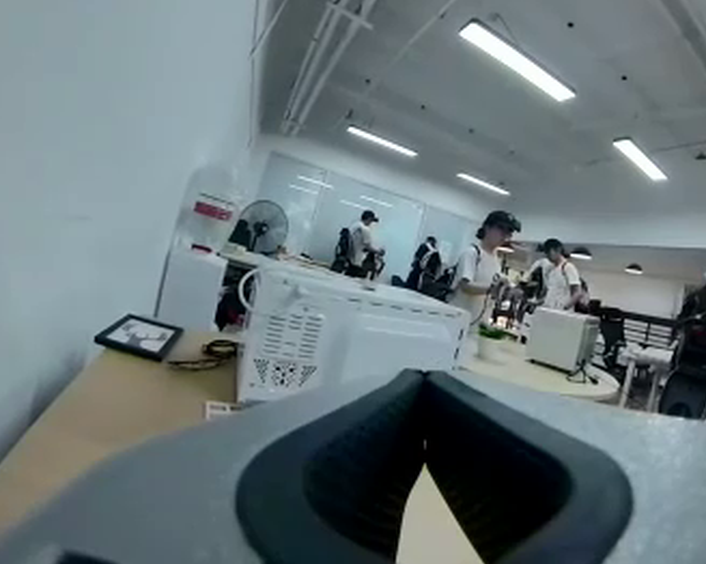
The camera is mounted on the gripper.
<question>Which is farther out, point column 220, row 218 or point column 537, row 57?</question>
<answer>point column 537, row 57</answer>
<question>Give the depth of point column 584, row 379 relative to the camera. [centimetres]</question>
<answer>about 124 centimetres</answer>
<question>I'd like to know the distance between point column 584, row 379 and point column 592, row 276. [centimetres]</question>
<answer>about 483 centimetres</answer>
